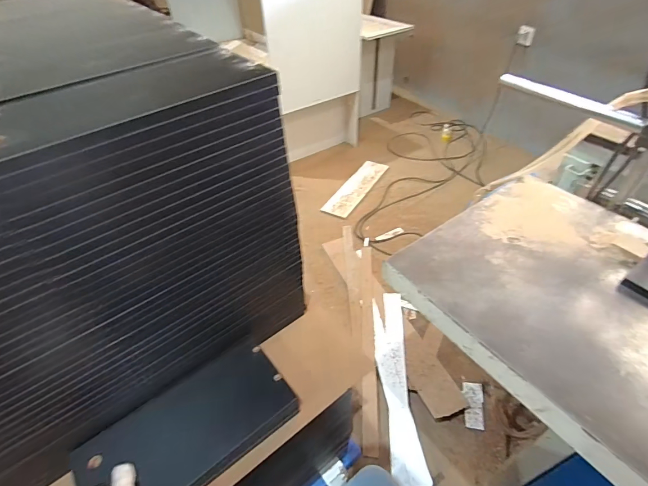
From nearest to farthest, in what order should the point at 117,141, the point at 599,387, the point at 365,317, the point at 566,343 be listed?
the point at 117,141 < the point at 599,387 < the point at 566,343 < the point at 365,317

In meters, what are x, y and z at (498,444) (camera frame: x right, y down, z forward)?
(0.507, 0.588, 1.028)

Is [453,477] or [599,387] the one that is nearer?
[599,387]

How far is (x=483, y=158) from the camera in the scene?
2051 millimetres

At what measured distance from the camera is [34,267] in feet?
1.10

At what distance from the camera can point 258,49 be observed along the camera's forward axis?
254.5cm

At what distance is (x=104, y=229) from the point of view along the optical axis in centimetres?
36.5

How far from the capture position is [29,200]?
0.30 metres

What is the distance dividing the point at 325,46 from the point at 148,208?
1693 millimetres

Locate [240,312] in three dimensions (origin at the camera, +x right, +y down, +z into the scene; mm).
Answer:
(-138, 114, 576)

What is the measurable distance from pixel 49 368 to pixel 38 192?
9.32 inches

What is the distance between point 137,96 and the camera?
37.8 cm

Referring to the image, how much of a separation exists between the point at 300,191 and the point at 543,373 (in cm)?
150.7

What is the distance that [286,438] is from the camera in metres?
0.54

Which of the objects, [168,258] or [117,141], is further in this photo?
[168,258]

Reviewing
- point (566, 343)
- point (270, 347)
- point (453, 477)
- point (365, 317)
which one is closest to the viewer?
point (566, 343)

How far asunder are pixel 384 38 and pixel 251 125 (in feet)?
7.24

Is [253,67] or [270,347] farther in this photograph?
[270,347]

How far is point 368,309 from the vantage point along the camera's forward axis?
1349 millimetres

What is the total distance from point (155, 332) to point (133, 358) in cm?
4.4

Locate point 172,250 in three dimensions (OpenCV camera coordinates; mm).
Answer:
(-186, 9, 430)

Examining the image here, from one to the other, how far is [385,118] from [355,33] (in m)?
0.75

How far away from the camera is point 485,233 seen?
54.0cm
